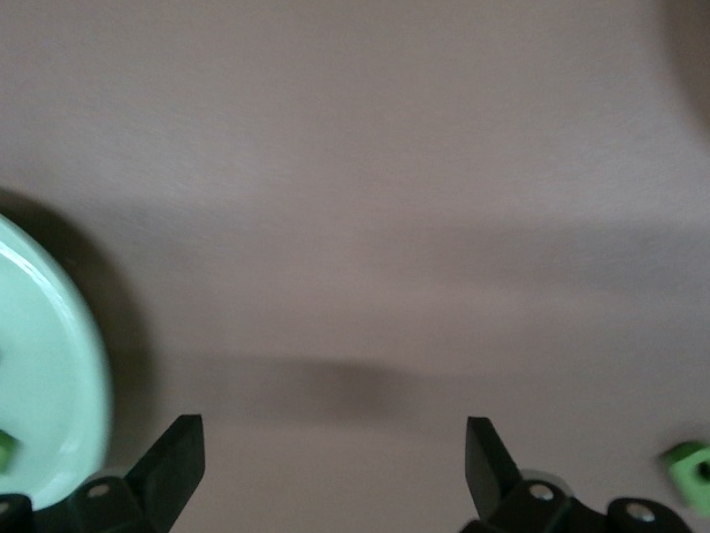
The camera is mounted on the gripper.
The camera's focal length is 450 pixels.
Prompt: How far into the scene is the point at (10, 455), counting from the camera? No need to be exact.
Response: 0.23 m

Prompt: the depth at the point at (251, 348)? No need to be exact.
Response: 0.22 m

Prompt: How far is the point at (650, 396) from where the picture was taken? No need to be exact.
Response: 0.21 m

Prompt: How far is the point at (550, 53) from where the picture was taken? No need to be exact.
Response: 0.20 m

